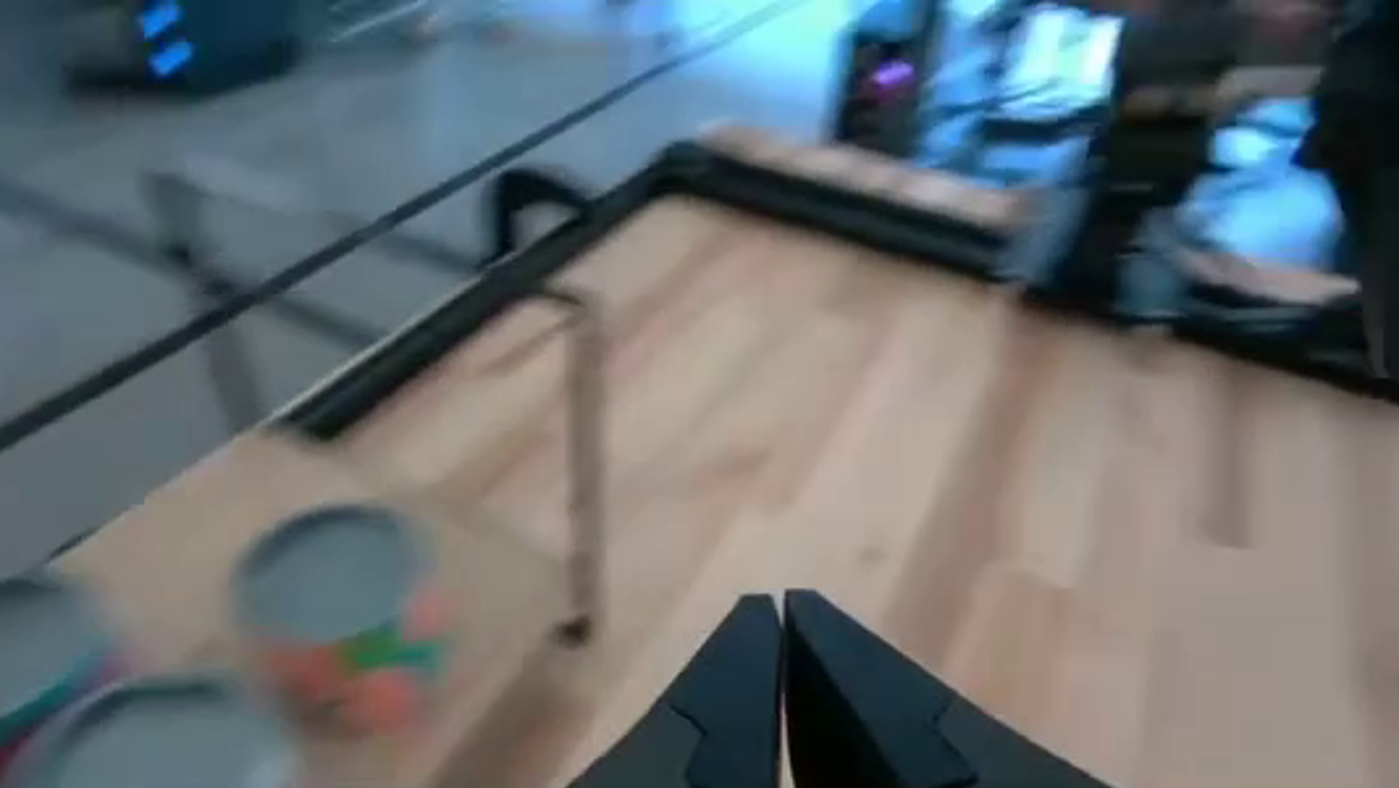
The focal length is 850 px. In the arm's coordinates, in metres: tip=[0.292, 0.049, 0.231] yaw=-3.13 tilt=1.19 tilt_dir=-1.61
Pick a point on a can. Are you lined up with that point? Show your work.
Can: at (337, 594)
Where the gripper would land if it went straight down: below the picture
Gap right in the picture ~ -0.118 m
Gap up in the picture ~ 0.118 m
Picture right, in the arm's axes = (cos(yaw), sin(yaw)) = (cos(-3.13), sin(-3.13)) = (-1.000, -0.012)
Picture up, in the arm's axes = (-sin(yaw), cos(yaw)) = (0.012, -1.000)
Move = gap right * picture right + gap up * picture up = -0.118 * (-1.000, -0.012) + 0.118 * (0.012, -1.000) = (0.119, -0.117) m
Target = tip + move = (0.292, 0.049) + (0.119, -0.117) = (0.411, -0.068) m
Distance to move = sqrt(0.119**2 + (-0.117)**2) = 0.167 m
Lined up (within 0.02 m)? 0.167 >= 0.02, so no
